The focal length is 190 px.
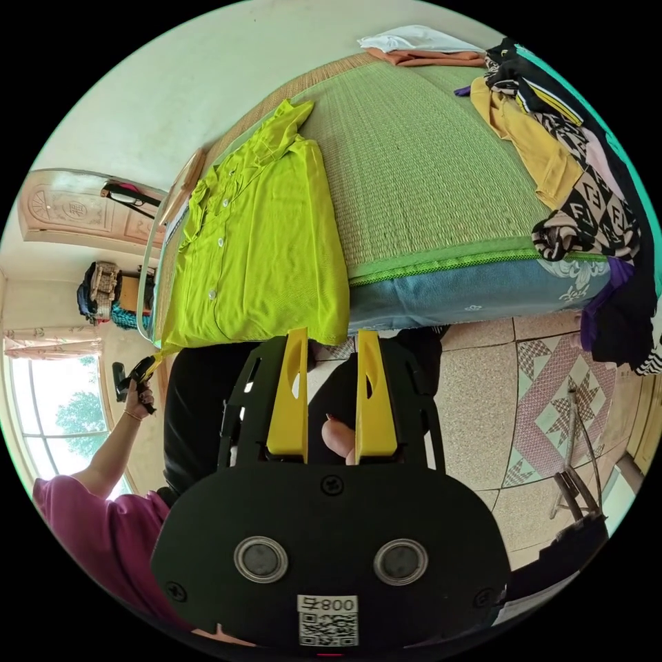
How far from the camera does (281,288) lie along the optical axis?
0.831ft

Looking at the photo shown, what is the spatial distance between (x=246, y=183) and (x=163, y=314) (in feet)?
2.139

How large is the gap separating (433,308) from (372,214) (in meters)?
0.139

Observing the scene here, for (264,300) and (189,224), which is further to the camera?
(189,224)

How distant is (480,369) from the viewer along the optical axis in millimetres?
543

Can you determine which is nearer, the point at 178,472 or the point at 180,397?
the point at 178,472

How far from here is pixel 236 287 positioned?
0.306 meters

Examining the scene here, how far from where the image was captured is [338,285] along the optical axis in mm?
198

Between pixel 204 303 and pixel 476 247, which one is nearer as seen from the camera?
pixel 476 247

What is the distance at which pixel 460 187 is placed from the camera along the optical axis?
145 mm

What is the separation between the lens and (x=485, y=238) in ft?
0.442

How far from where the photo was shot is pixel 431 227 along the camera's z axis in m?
0.165

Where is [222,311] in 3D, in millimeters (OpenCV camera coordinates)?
(-197, -46, 323)

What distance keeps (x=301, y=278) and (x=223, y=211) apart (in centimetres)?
37.8

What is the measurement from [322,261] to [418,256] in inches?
4.07

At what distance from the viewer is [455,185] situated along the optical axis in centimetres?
14.8

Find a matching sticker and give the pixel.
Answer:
[327,619]

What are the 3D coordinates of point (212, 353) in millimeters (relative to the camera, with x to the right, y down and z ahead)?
(-301, 44, 442)
